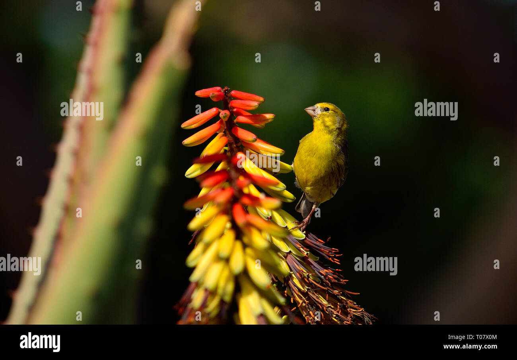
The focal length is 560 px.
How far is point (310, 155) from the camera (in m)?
0.454
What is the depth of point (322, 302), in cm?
37.3
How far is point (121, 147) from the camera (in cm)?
35.4
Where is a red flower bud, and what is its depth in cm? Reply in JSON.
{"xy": [203, 134], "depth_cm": 37.2}
